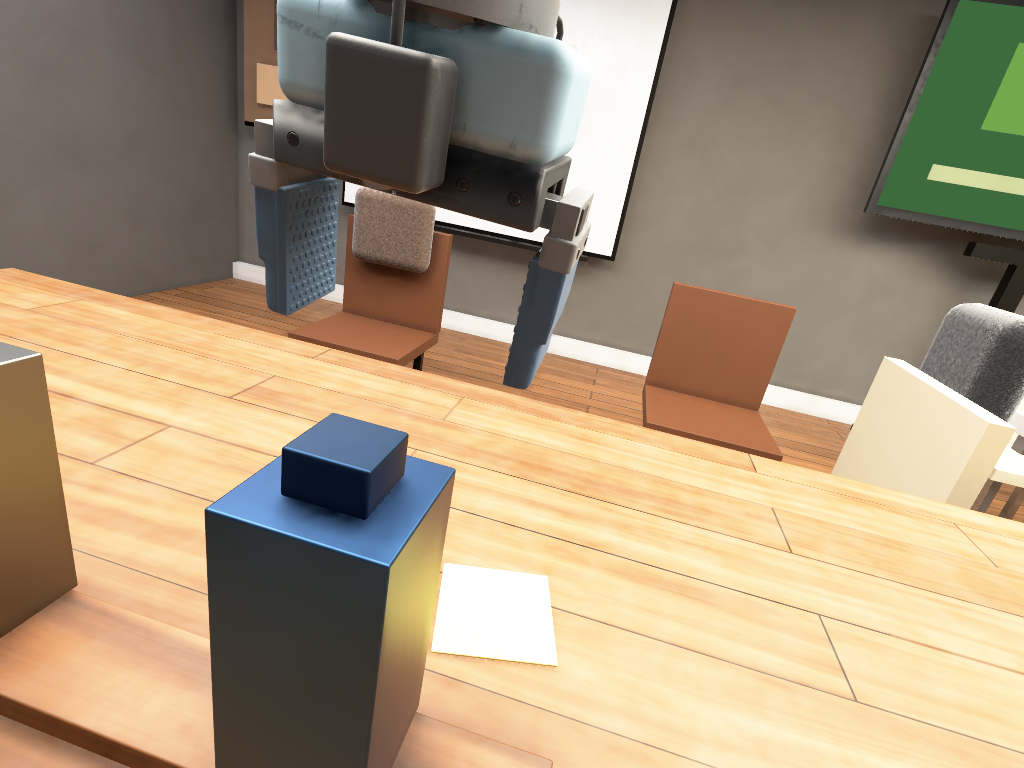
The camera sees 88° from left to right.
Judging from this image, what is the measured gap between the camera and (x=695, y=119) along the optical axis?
3.391 m

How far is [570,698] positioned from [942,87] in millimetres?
3716

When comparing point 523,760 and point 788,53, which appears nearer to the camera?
point 523,760

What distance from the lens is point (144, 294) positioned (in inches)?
143.01

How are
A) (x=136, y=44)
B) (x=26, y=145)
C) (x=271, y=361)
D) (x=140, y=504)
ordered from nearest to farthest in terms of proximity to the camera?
(x=140, y=504) → (x=271, y=361) → (x=26, y=145) → (x=136, y=44)

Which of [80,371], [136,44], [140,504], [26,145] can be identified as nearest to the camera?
[140,504]

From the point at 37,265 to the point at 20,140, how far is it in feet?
2.102

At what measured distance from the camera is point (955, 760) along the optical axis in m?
0.481

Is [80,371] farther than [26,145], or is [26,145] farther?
[26,145]

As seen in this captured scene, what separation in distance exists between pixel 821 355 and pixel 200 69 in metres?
4.728

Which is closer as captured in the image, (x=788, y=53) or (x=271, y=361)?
(x=271, y=361)

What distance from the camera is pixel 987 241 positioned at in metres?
3.254

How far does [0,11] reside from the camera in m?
2.496

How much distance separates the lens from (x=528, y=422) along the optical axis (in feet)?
3.256

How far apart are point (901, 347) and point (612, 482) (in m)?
3.680

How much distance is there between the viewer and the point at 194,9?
3.478 meters

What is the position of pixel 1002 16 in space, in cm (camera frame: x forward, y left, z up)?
(265.6, -246.8, 184.9)

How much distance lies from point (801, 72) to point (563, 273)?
3933 millimetres

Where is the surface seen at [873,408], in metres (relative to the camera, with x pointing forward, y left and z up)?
(1.466, -1.004, -0.068)

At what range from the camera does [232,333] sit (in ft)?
3.769

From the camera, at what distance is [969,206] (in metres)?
2.935

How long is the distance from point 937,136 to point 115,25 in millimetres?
4636

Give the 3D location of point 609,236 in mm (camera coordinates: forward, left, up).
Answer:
(3573, -660, 999)
